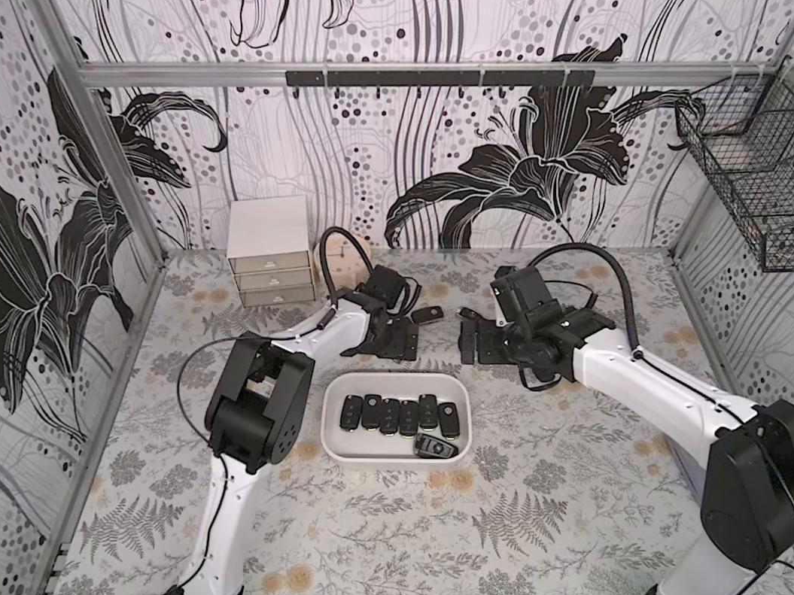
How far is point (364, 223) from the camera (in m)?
1.220
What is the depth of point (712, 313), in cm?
116.8
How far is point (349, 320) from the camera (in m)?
0.735
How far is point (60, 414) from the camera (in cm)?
92.5
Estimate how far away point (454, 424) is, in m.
0.951
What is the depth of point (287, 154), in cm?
108.4
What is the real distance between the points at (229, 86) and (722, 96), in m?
0.879
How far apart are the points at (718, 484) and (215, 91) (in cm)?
94.7
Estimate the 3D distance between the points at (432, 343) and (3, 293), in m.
0.703
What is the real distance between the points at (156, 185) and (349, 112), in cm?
43.3
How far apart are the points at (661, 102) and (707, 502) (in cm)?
77.9
